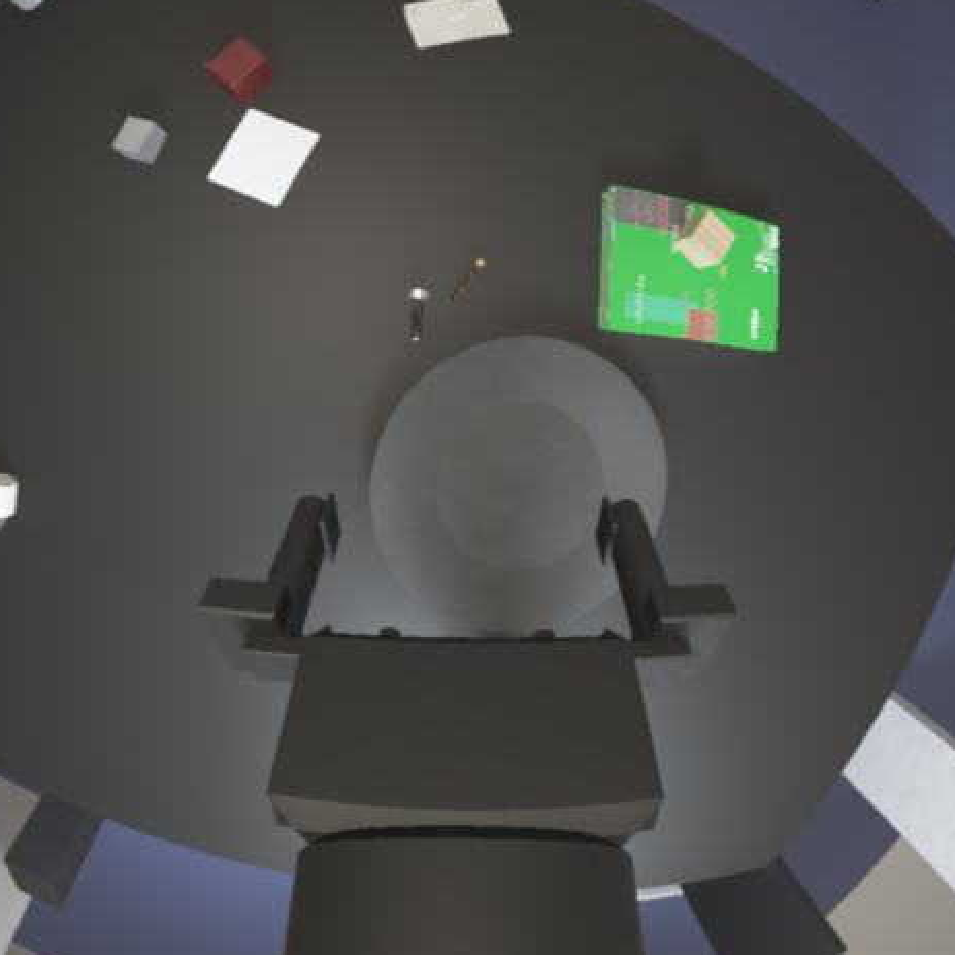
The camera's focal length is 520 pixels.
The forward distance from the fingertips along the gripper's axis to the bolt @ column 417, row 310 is 25.9 centimetres.
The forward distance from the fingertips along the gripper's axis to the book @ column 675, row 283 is 29.4 centimetres.
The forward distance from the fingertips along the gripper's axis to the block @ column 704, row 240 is 27.8 centimetres.
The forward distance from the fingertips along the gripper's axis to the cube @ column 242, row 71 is 29.5 centimetres.
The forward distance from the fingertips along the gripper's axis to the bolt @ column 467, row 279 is 27.9 centimetres.
